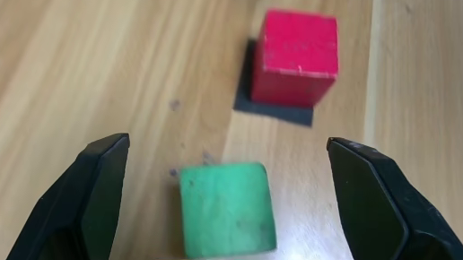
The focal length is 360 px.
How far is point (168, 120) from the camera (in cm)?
21.2
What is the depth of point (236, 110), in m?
0.216
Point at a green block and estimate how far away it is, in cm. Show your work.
Pixel: (226, 210)
Edge pixels: (224, 165), (231, 255)
Span in the image = √((231 - 224)² + (255 - 165)²) = 90 px
Physical span ≈ 3.9 cm
Depth = focal length × physical span / span in the image = 360 × 3.9 / 90 = 15.6 cm
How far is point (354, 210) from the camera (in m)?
0.101
